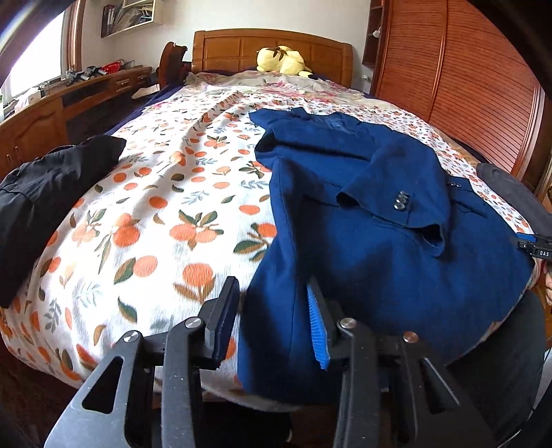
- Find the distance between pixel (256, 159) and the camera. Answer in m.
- Somewhere near 0.301 m.
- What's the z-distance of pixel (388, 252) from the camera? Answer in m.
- It's about 0.159 m away.
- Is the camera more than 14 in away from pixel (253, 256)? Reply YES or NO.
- NO.
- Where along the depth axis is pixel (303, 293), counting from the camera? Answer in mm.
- Around 113 mm.
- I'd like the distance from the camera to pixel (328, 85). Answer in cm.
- It's 130.8 cm away.
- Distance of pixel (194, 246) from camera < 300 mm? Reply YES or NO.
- YES.
